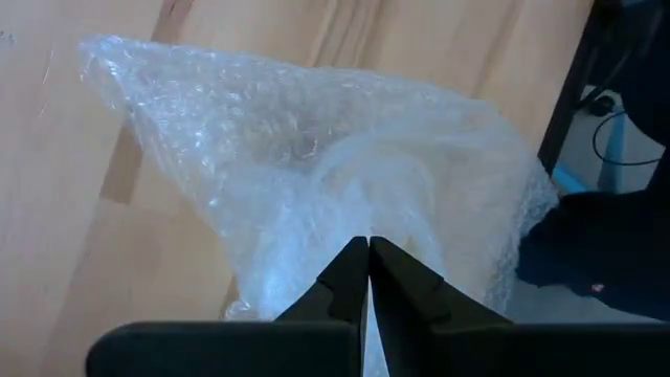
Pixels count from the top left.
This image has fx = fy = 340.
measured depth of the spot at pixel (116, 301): 0.22 m
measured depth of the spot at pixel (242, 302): 0.23 m
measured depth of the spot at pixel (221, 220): 0.22 m
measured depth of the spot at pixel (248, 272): 0.23 m
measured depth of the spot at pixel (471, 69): 0.25 m
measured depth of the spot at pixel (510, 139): 0.25 m
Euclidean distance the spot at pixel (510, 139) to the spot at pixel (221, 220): 0.21 m
